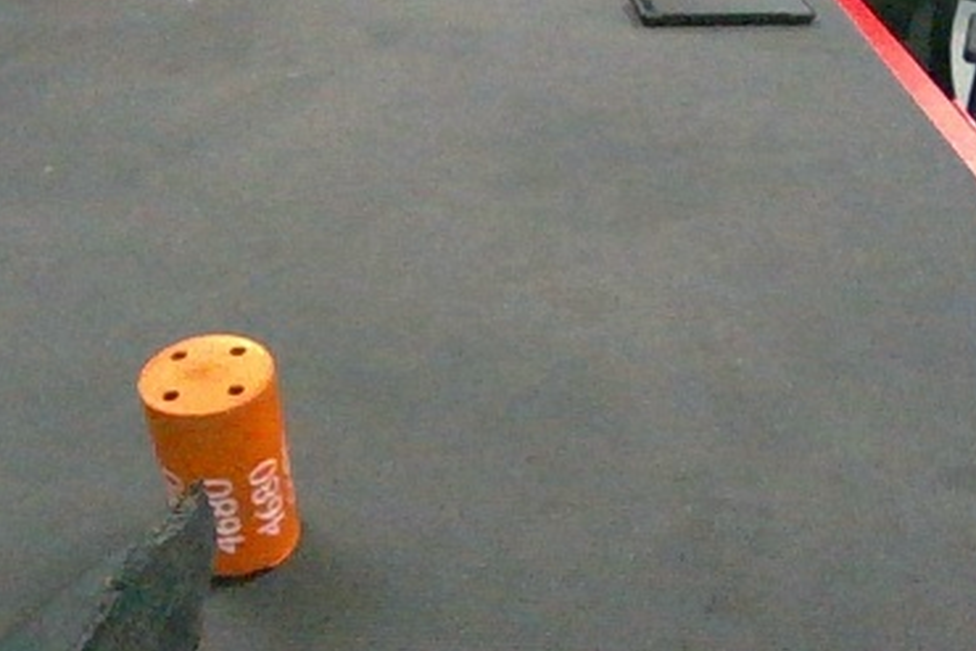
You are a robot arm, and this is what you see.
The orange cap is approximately 4 cm in width.
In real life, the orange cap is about 9 cm long.
